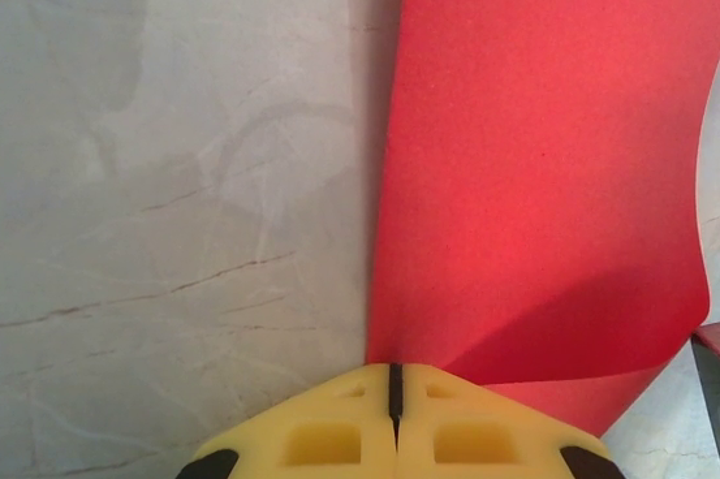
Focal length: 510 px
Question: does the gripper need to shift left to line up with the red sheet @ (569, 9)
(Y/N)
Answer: N

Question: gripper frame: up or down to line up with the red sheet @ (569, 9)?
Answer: For pointing at the red sheet @ (569, 9), the required vertical shift in the end effector's frame is up.

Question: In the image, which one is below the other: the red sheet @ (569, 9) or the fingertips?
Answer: The fingertips appear below the red sheet @ (569, 9) in the image.

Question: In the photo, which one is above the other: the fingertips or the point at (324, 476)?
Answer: In the photo, the fingertips are above the point at (324, 476).

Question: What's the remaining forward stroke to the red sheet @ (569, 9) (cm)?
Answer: Measured along the approach axis, the fingertips are short of the red sheet @ (569, 9) by 2.6cm.

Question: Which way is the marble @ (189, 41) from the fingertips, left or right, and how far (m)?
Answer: The lateral shift required before the jaws line up with the marble @ (189, 41) is 0.024m to the left.

